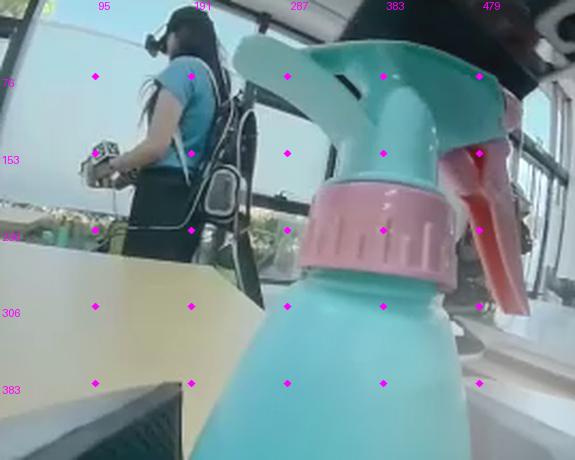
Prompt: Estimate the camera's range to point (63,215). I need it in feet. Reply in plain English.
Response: Depth: 6.6 ft.

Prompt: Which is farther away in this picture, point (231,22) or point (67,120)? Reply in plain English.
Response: Farther: point (231,22)

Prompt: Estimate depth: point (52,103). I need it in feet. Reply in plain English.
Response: Roughly 6.2 ft.

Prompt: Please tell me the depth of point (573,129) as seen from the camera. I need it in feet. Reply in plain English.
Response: 16.8 ft, roughly.

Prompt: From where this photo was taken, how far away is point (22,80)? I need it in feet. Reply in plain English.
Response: Its depth is about 5.8 ft.

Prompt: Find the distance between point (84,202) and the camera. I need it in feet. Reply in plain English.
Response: Looks like 6.8 ft.

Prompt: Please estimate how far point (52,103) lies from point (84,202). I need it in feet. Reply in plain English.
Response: Approximately 2.4 ft.

